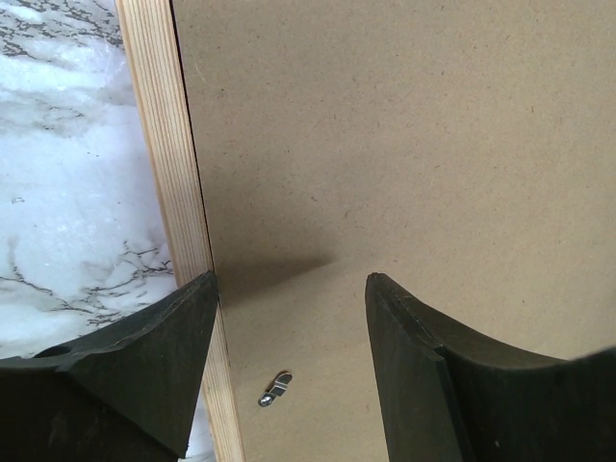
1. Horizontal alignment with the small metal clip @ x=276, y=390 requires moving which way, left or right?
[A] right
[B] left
B
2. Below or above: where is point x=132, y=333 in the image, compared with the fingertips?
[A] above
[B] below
B
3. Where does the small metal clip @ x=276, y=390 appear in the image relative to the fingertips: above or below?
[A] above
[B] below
B
